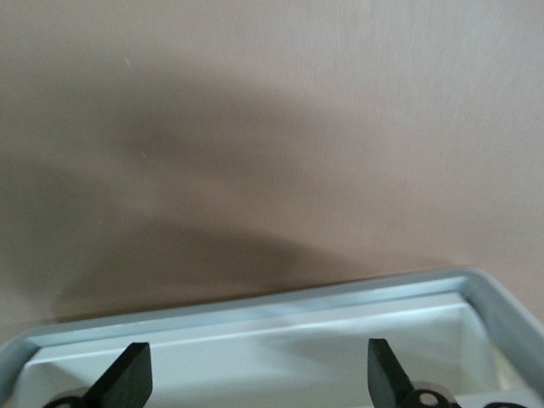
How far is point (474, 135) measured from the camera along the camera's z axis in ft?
0.588

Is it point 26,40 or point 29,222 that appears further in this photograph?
point 29,222

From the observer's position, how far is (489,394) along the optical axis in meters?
0.142

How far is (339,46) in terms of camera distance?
0.169 m

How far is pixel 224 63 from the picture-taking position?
175mm

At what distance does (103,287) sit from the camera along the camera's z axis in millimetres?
229

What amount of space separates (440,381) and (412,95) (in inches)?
6.24

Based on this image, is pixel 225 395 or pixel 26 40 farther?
pixel 225 395

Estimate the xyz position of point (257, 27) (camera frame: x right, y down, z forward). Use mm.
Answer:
(-6, -81, 169)

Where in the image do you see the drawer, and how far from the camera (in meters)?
[264, 309], 0.207 meters

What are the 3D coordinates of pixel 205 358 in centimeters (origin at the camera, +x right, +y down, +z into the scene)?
(-3.8, 8.8, 20.9)

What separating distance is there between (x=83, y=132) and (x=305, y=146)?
0.376 ft

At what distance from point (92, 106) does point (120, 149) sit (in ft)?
0.079

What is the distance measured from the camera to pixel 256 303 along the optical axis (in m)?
0.211

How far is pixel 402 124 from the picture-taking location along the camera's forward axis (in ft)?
0.591

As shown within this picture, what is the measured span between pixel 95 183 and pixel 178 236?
0.053 metres

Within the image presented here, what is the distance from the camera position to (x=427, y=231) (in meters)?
0.200

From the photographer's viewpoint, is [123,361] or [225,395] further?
[225,395]
